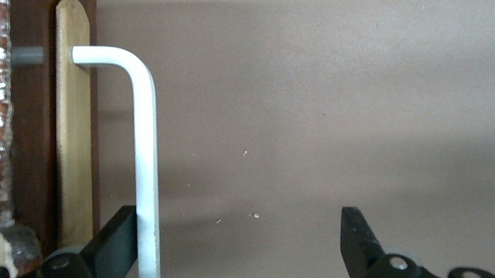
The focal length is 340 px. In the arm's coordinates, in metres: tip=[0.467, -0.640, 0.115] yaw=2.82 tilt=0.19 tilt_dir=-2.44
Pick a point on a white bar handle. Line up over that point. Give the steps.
White bar handle: pixel (84, 55)
Where the gripper would land: (237, 181)
Error right in the image ≈ -0.068 m
Error up in the image ≈ 0.081 m
Image right, in the arm's axes = (cos(yaw), sin(yaw)) = (cos(2.82), sin(2.82)) = (-0.949, 0.316)
Image up, in the arm's axes = (-sin(yaw), cos(yaw)) = (-0.316, -0.949)
Move = error right · image right + error up · image up = -0.068 · (-0.949, 0.316) + 0.081 · (-0.316, -0.949) = (0.039, -0.098) m
Goal = tip + move = (0.467, -0.640) + (0.039, -0.098) = (0.506, -0.738) m
Length of the move = √(0.039² + (-0.098)²) = 0.105 m
Lined up before moving (within 0.02 m)? 0.105 ≥ 0.02, so no
